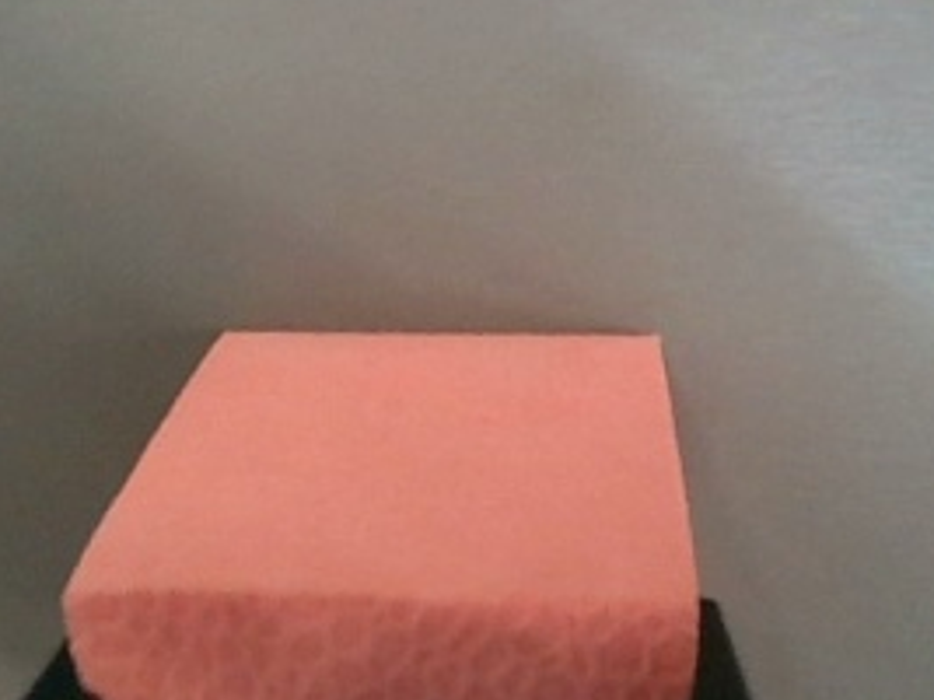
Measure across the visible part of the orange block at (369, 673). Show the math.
Actual size: about 5.9 cm
Endpoints: (82, 673), (690, 673)
Apparent size = 690 - 82 = 608 px
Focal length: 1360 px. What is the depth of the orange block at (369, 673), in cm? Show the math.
Depth = focal length * actual size / apparent size = 1360 * 5.9 / 608 = 13.2 cm
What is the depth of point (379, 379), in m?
0.17
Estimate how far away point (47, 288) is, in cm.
18.6
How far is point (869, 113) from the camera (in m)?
0.18
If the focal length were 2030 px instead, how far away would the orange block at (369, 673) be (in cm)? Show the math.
Depth = focal length * actual size / apparent size = 2030 * 5.9 / 608 = 19.7 cm
